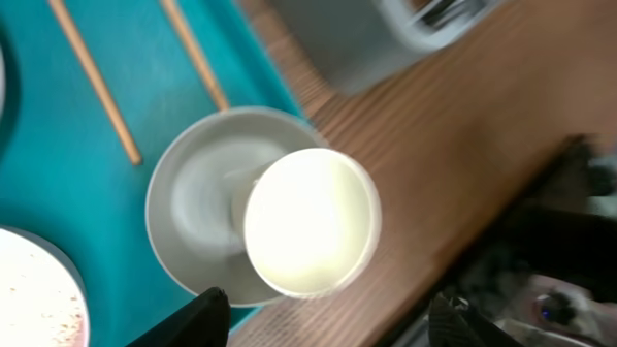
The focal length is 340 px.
Query: In the image from the wrist camera, what shift lines the gripper up on the chopstick at (63, 16)? No need to be exact. Reply in plain English.
Result: Shift it 15 cm left and 8 cm up.
